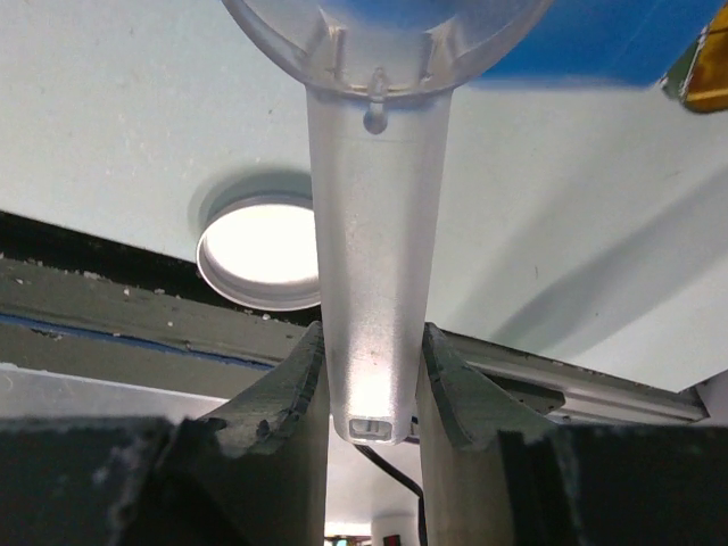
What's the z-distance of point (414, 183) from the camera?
0.084 m

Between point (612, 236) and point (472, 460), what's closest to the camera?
point (472, 460)

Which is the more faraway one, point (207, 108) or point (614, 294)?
point (614, 294)

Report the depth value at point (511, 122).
0.220 m

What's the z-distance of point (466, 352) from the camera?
0.395 m

